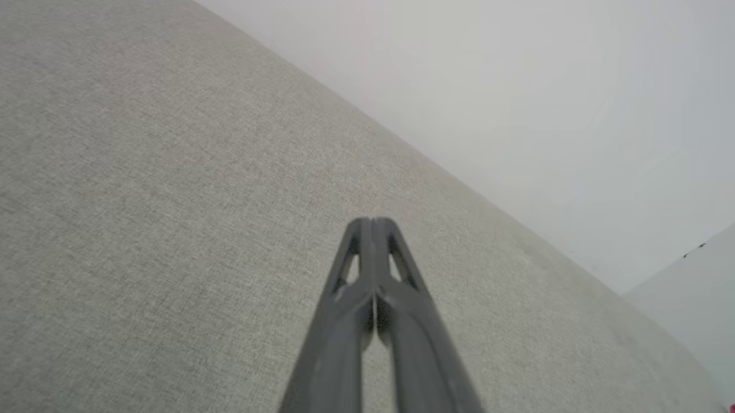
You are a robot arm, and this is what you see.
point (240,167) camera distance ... 27.4 centimetres
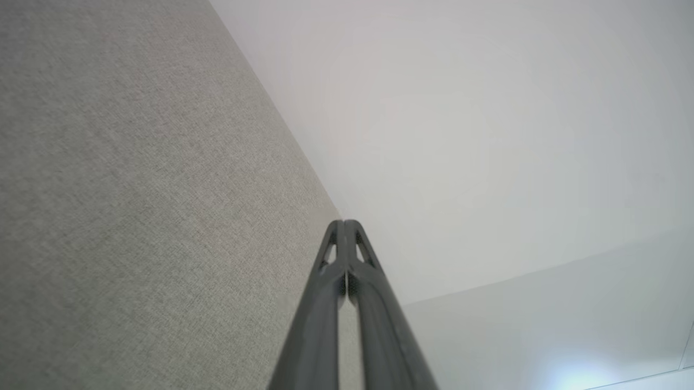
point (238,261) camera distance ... 21.8 centimetres
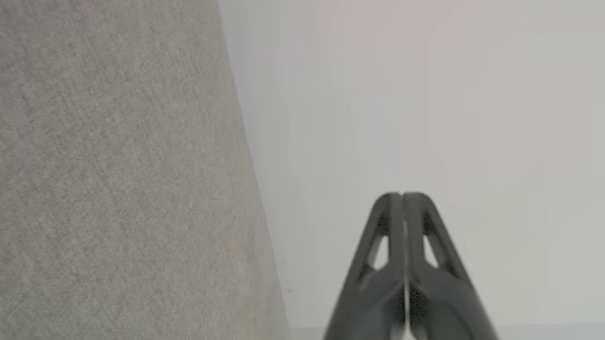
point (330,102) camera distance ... 61.6 centimetres
